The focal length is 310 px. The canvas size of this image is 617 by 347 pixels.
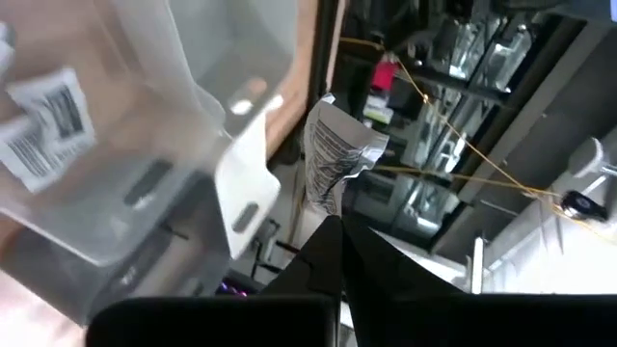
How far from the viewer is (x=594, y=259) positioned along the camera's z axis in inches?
98.88

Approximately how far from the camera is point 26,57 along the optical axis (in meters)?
0.18

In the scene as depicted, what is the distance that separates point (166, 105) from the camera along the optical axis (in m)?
0.26

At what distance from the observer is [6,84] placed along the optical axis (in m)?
0.17

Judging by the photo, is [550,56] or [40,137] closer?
[40,137]

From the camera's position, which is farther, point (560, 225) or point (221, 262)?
point (560, 225)

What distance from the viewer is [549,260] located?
2939 millimetres

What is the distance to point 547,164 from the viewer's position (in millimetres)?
2837

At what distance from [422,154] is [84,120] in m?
3.37

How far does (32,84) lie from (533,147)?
3.38 metres

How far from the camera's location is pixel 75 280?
10.77 inches

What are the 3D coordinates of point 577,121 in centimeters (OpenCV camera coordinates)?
(212.2, -42.5, 251.3)

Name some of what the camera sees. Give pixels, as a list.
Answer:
- clear bin (135,165)

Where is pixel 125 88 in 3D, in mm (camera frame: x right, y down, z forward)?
(-153, -70, 251)

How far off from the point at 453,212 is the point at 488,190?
525 millimetres

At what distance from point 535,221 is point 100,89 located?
3867 millimetres

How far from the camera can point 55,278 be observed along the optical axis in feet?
0.83
